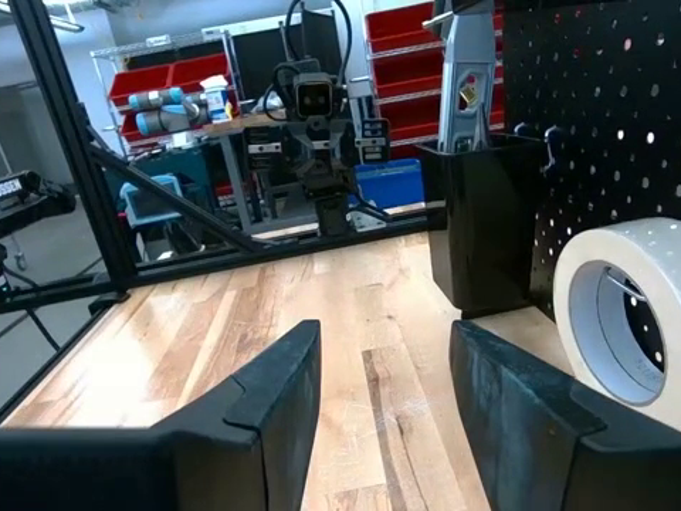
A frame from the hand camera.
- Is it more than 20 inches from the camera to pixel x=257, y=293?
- yes
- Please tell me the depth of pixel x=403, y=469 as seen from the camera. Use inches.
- Depth: 12.1 inches.
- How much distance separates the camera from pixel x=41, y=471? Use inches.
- 1.4 inches or so.
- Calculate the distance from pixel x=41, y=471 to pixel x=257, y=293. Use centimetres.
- Close to 61.7 centimetres.
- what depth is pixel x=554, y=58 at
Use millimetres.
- Its depth is about 331 millimetres.
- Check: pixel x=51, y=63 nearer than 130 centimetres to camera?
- yes
